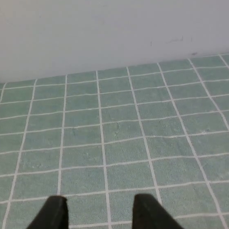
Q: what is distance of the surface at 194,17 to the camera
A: 21.9 inches
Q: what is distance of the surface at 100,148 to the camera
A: 16.5 inches
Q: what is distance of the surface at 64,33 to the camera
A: 21.8 inches
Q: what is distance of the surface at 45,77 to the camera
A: 23.3 inches
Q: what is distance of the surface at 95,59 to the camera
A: 23.0 inches
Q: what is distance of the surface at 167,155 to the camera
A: 15.6 inches
